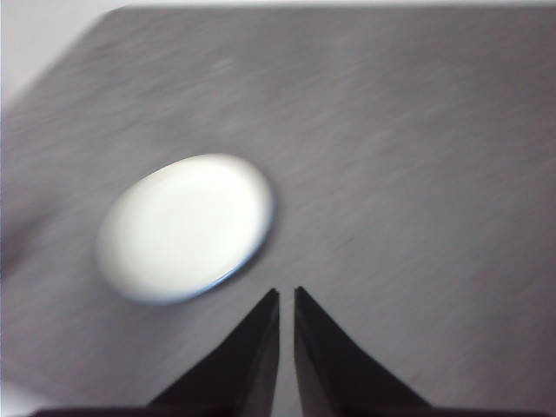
How far do you reckon the table @ (417, 156) is from the white plate @ (184, 226)? Answer in cm. 33.4
How far do you reckon the point at (41, 323) is from the point at (333, 251)? Answer in cm. 37.7
How far do you reckon the point at (278, 296) is from the point at (375, 364)? Answer in cm. 5.6
How far do you reckon the point at (292, 383) is from the point at (299, 21)? Answer in cm. 68.0
Verify: the white plate @ (184, 226) has smaller depth from the camera than the point at (261, 76). True or false? true
Is the table @ (417, 156) further back in the scene than the point at (278, 296)? True or false? true
Which is closest to the camera between the point at (299, 21) and the point at (292, 383)? point at (292, 383)
If you measured from the camera, would the point at (333, 251) or the point at (375, 364) be closer? point at (375, 364)
